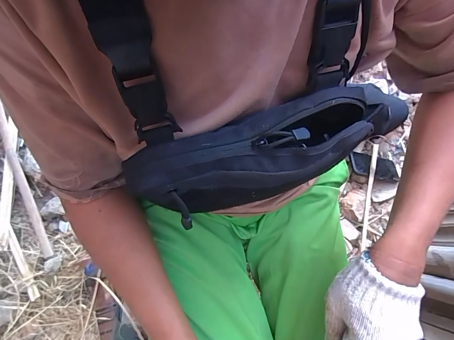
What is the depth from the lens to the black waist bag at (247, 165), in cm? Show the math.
Edges: (134, 196), (407, 106)
Real size parallel to the image plane ≈ 27.3 cm
Size in pixels = √((407 − 134)² + (196 − 106)²) = 287 px
Focal length ≈ 270 px
Distance from the camera = focal length × real size / size in pixels = 270 × 27.3 / 287 = 25.7 cm
